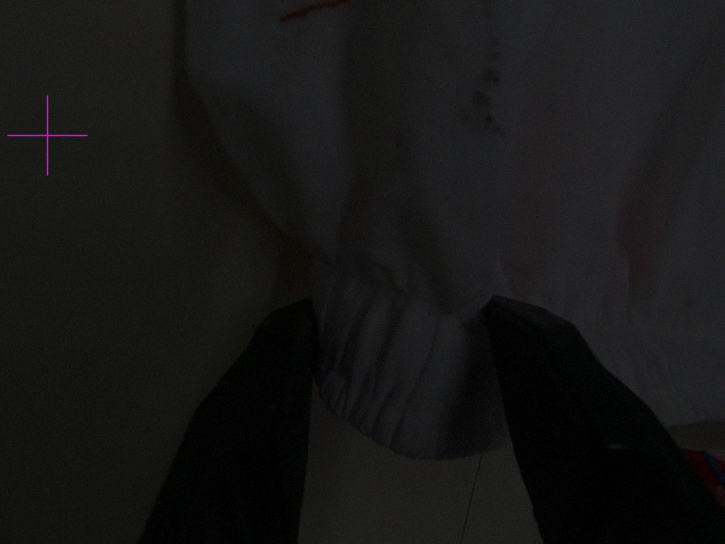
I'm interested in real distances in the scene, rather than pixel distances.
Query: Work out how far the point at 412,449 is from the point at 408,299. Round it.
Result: ~3cm
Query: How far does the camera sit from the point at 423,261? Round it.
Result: It's 8cm away.
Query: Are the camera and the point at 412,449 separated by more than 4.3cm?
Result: Yes
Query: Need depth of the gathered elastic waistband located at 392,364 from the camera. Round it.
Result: I'd estimate 8cm.
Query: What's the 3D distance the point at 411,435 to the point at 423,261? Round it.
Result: Roughly 3cm in a straight line.
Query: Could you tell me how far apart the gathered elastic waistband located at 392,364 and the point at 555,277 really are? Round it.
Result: ~6cm
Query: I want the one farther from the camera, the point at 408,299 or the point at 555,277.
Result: The point at 555,277 is farther.
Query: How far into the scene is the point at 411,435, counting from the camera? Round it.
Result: I'd say 8cm.
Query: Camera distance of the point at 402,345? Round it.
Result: It's roughly 8cm from the lens.
